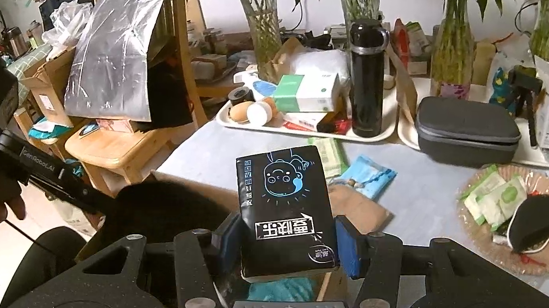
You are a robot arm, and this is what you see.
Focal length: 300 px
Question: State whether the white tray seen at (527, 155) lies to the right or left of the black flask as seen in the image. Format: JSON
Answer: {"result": "right"}

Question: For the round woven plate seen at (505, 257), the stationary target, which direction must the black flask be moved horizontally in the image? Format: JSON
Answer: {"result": "right"}

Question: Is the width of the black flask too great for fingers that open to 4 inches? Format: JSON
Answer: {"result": false}

